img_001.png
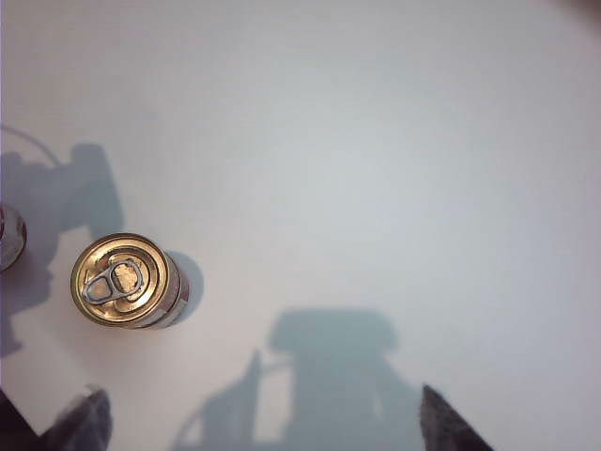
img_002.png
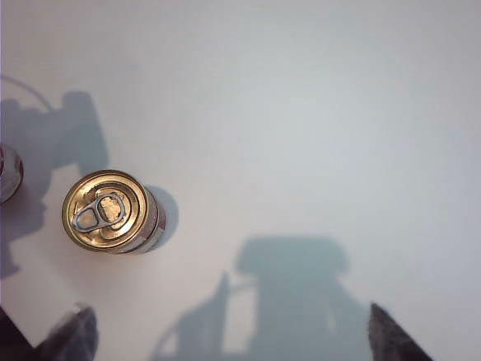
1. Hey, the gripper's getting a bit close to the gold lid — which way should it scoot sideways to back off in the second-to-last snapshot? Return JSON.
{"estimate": "right"}
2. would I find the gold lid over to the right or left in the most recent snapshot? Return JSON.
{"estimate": "left"}
